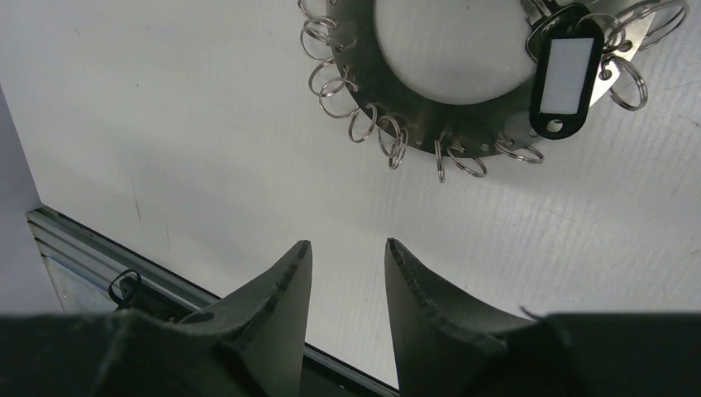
The actual length of the black-tagged key at (573,43) is close to five centimetres.
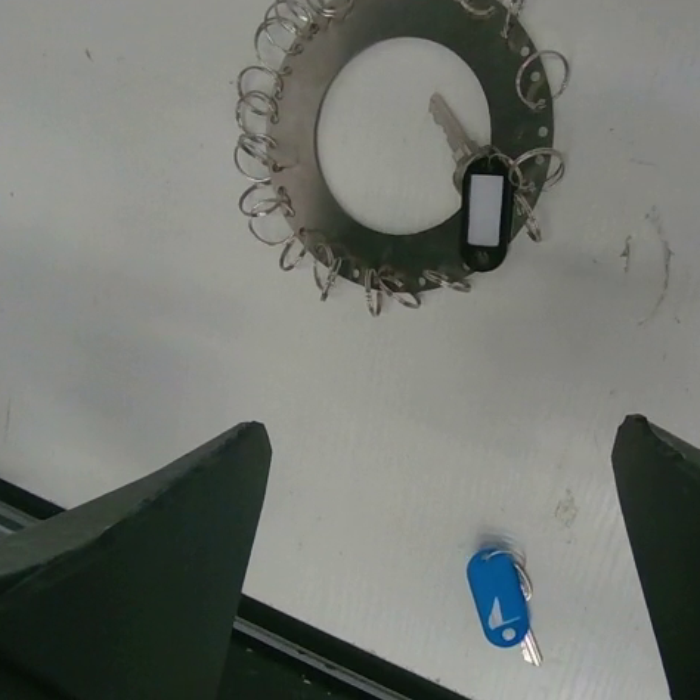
The actual length of the blue-tagged key is close to five centimetres.
